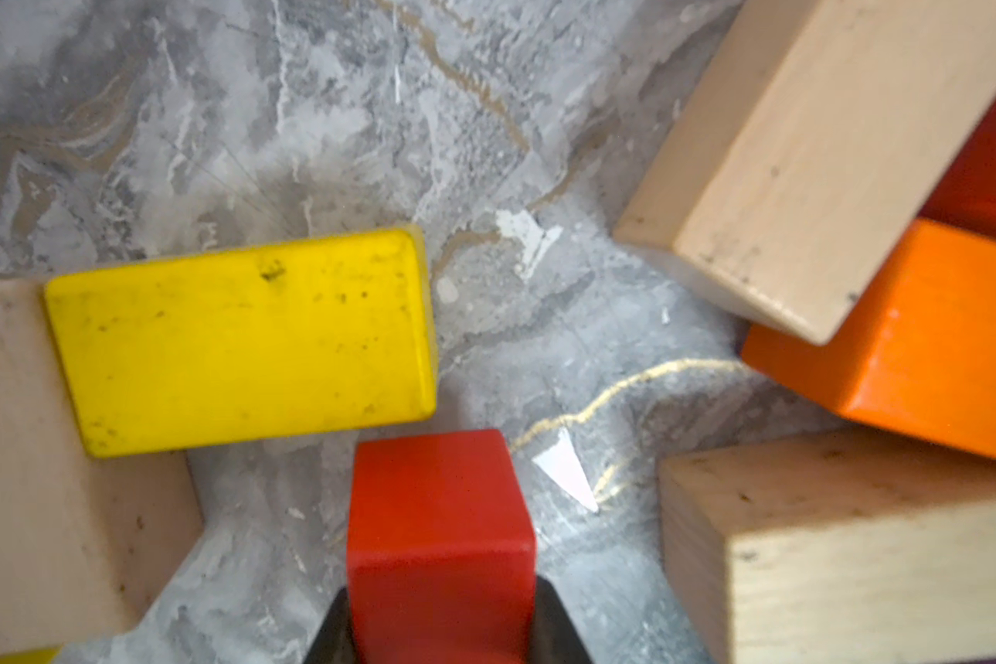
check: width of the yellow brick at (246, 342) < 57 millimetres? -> Yes.
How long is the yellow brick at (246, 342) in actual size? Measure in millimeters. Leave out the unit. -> 58
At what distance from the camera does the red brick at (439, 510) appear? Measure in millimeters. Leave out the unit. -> 81
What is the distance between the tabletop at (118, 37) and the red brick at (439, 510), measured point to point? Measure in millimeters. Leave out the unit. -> 98
